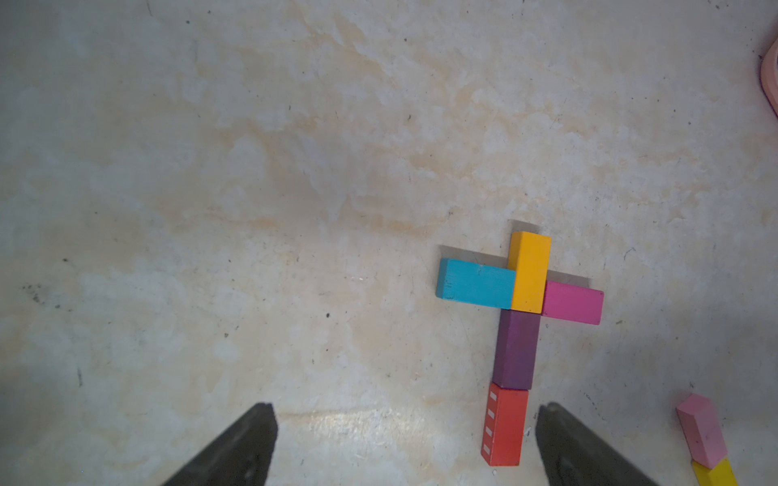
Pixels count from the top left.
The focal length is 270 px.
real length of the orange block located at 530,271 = 5.9 centimetres
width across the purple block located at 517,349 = 3.1 centimetres
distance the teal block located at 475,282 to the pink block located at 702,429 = 28.2 centimetres
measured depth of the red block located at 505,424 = 21.5 centimetres
